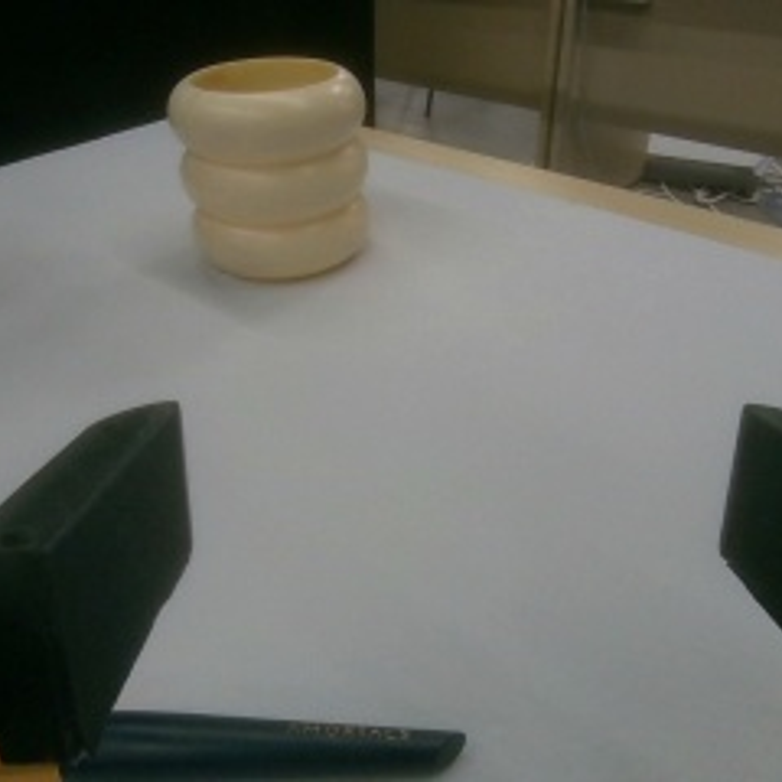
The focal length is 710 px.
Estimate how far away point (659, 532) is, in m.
0.243
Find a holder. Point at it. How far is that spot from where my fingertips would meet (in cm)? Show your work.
Where the fingertips would meet: pixel (446, 432), depth ≈ 11.2 cm
Holder: pixel (272, 167), depth ≈ 35.5 cm
Forward = object depth − fingertip depth = 35.5 − 11.2 = 24.3 cm
Right of the fingertips ≈ -6.8 cm
Down from the fingertips ≈ -11.8 cm
Distance = √(forward² + right² + down²) = √(24.3² + (-6.8)² + (-11.8)²) = 27.9 cm
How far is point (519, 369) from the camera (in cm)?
32.3
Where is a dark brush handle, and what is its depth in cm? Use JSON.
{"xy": [272, 744], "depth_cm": 17.8}
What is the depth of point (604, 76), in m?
1.679
